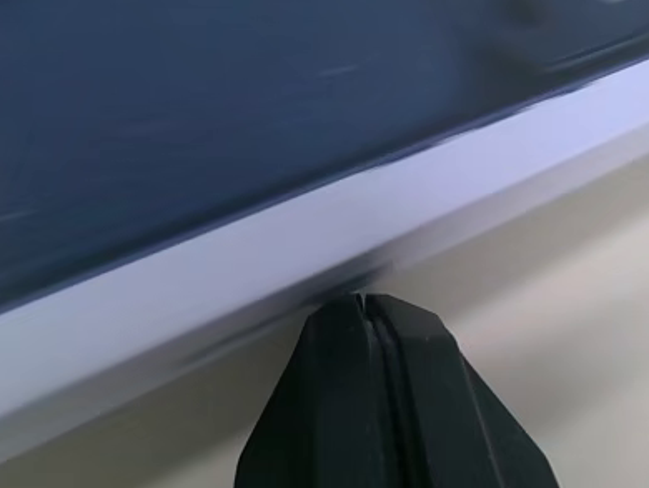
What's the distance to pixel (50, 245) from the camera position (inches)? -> 3 in
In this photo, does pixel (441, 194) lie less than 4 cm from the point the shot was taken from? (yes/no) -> No
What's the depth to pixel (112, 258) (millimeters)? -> 72 mm
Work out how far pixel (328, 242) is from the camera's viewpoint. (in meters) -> 0.08 m
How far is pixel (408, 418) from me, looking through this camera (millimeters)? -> 66 mm
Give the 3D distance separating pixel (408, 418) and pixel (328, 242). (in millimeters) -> 23 mm
